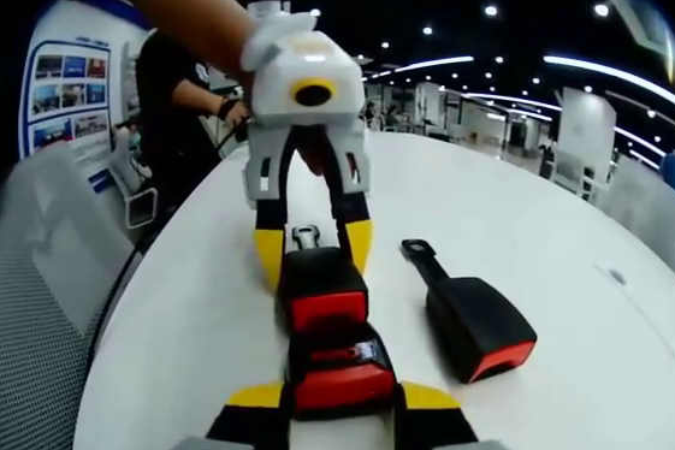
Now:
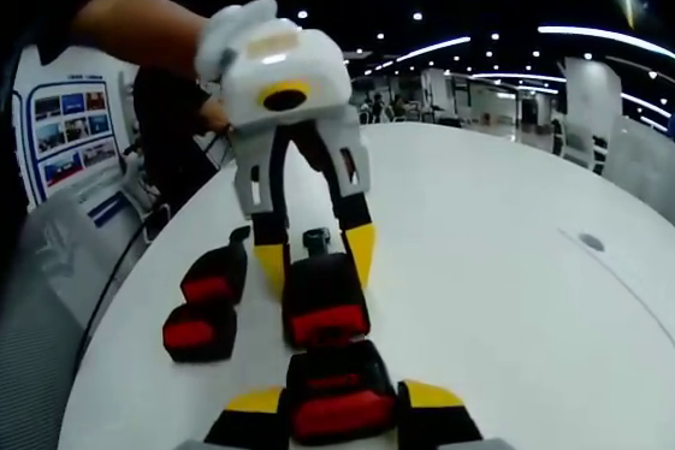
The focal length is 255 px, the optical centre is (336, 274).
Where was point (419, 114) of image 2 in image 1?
[409, 126]
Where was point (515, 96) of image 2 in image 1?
[505, 118]
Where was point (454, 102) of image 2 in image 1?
[444, 118]
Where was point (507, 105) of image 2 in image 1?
[495, 126]
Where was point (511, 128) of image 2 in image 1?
[497, 148]
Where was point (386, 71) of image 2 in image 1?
[382, 80]
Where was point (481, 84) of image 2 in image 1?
[473, 103]
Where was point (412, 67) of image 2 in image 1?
[408, 79]
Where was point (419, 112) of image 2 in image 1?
[410, 124]
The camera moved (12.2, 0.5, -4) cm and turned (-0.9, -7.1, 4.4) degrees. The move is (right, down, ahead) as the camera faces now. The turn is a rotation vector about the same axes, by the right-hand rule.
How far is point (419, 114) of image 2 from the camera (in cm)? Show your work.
Same point in image 1: (409, 126)
Lens distortion: too large to triangulate
Depth by eye ~ 472.0 cm
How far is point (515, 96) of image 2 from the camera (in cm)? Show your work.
Same point in image 1: (505, 118)
Lens distortion: too large to triangulate
Depth by eye ~ 359.3 cm
